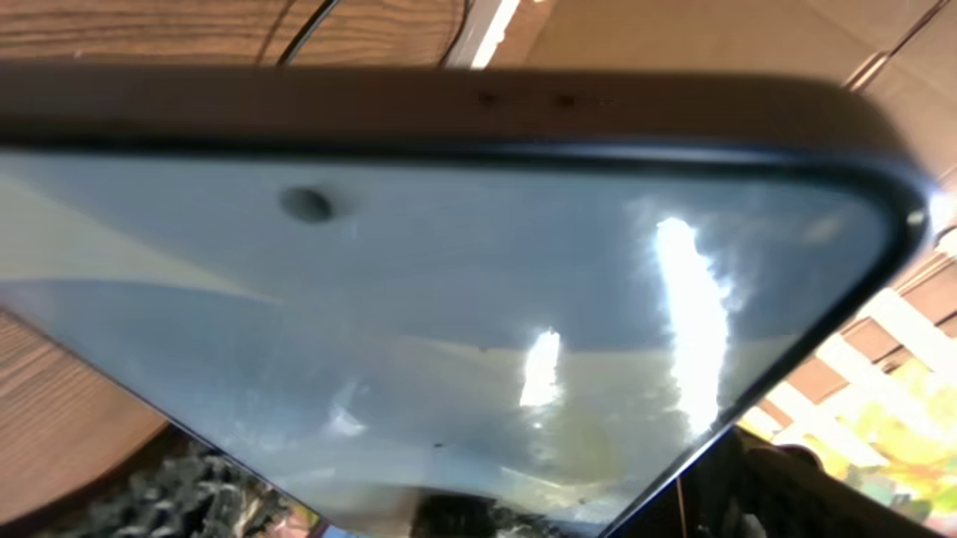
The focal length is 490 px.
horizontal and vertical TCP correction for the phone (centimetres; positive means right and down): [+1, -4]
